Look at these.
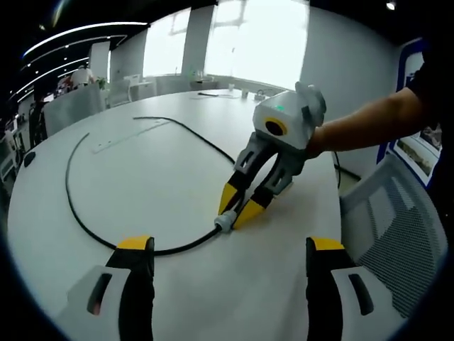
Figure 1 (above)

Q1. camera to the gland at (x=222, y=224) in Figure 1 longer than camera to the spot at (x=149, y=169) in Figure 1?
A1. No

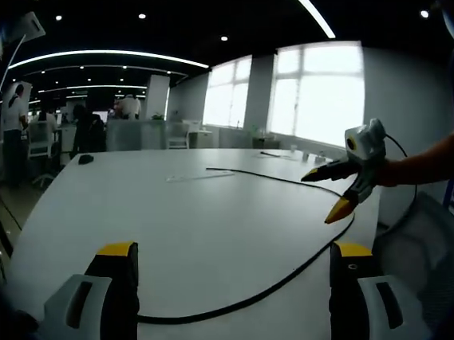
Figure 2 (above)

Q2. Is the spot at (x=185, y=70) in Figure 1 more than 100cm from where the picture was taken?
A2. Yes

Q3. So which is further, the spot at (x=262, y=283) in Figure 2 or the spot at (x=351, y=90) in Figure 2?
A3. spot at (x=351, y=90) in Figure 2

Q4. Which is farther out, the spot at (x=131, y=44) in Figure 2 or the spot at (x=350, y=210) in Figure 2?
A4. spot at (x=131, y=44) in Figure 2

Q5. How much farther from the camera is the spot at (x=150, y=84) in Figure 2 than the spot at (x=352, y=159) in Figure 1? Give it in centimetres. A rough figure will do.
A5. 315

